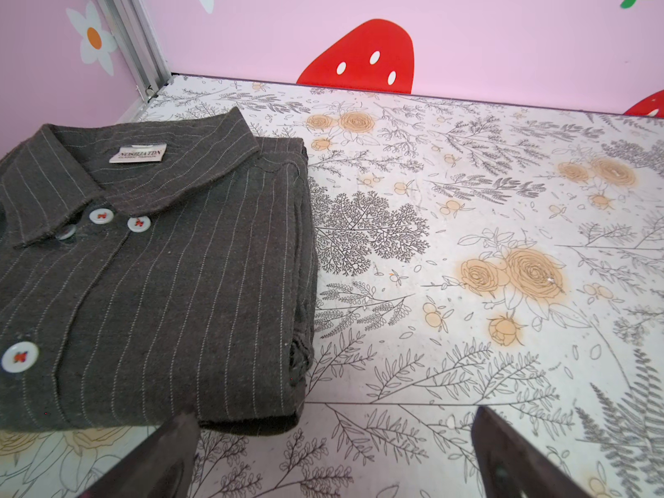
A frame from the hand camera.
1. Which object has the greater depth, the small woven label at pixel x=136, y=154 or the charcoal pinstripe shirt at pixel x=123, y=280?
the small woven label
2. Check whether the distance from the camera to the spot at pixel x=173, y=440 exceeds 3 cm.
yes
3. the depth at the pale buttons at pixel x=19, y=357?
~11.5 cm
